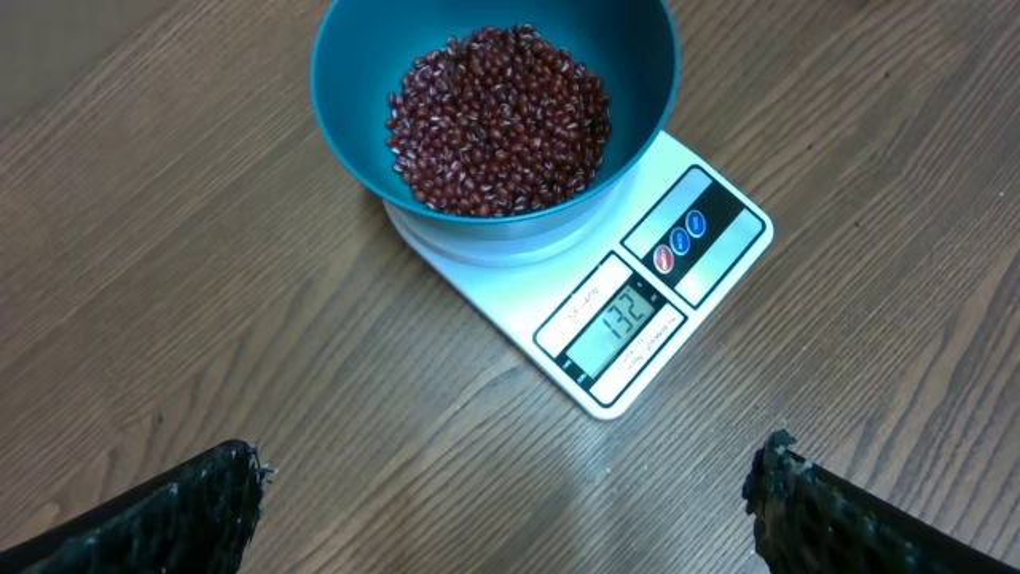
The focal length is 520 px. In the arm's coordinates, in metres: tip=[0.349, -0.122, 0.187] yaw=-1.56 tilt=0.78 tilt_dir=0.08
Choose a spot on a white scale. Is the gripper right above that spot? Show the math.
White scale: at (600, 289)
Going straight down, the gripper lands at: (536, 463)
Gap right in the image ≈ 0.036 m
Gap up in the image ≈ 0.091 m
Image right, in the arm's axes = (cos(yaw), sin(yaw)) = (cos(-1.56), sin(-1.56)) = (0.011, -1.000)
Image up, in the arm's axes = (-sin(yaw), cos(yaw)) = (1.000, 0.011)
Move = gap right · image right + gap up · image up = 0.036 · (0.011, -1.000) + 0.091 · (1.000, 0.011) = (0.091, -0.035) m
New position = tip + move = (0.349, -0.122) + (0.091, -0.035) = (0.440, -0.157) m
Length of the move = √(0.091² + (-0.035)²) = 0.097 m
Lined up (within 0.02 m)? 0.097 ≥ 0.02, so no
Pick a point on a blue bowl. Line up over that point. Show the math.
Blue bowl: at (617, 34)
Going straight down, the gripper lands at: (536, 463)
Gap right in the image ≈ 0.046 m
Gap up in the image ≈ 0.216 m
Image right, in the arm's axes = (cos(yaw), sin(yaw)) = (cos(-1.56), sin(-1.56)) = (0.011, -1.000)
Image up, in the arm's axes = (-sin(yaw), cos(yaw)) = (1.000, 0.011)
Move = gap right · image right + gap up · image up = 0.046 · (0.011, -1.000) + 0.216 · (1.000, 0.011) = (0.217, -0.044) m
New position = tip + move = (0.349, -0.122) + (0.217, -0.044) = (0.566, -0.166) m
Length of the move = √(0.217² + (-0.044)²) = 0.221 m
Already lined up (within 0.02 m)? 0.221 ≥ 0.02, so no
